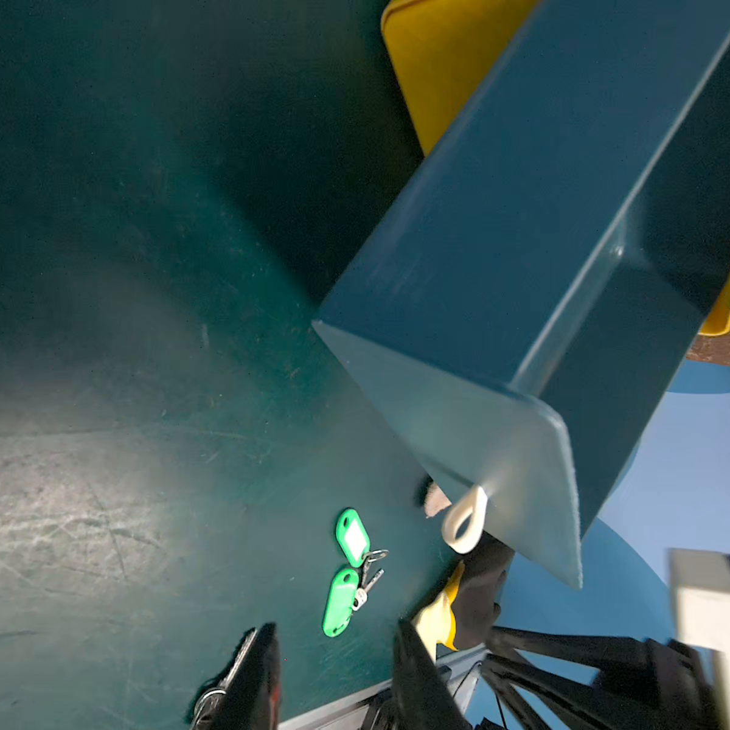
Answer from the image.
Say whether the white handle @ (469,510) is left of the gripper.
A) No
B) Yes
A
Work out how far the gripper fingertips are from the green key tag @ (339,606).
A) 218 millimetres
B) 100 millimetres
A
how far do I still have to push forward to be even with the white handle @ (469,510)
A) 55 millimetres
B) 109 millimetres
A
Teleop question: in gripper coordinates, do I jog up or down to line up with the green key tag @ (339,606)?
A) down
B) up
A
